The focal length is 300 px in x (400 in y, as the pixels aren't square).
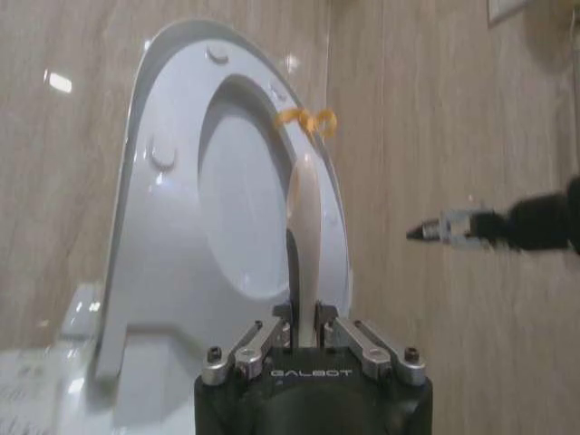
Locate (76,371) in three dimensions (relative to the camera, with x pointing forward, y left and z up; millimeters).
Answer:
(346, 257, -132)

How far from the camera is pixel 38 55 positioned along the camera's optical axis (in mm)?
558

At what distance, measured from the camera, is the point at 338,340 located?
153 millimetres

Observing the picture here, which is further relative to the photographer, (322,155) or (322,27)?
(322,27)

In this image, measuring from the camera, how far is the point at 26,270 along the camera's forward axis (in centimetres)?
56.7

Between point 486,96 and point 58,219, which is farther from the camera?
point 486,96

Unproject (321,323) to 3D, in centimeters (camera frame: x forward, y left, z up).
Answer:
(16.7, -1.5, -4.3)

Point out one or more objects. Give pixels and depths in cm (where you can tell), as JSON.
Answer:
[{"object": "lid", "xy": [173, 180], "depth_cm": 36.6}, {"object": "handle", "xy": [306, 217]}]

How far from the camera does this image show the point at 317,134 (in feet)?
1.940

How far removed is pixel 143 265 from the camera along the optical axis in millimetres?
340

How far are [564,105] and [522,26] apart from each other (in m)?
0.168

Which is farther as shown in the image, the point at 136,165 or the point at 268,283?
the point at 268,283

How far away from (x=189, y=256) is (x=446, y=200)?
61.5 cm

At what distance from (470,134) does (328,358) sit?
28.55 inches

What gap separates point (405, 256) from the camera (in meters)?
0.779

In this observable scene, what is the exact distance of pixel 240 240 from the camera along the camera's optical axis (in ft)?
1.654

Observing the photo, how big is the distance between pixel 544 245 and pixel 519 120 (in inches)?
16.45

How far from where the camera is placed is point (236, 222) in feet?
1.656
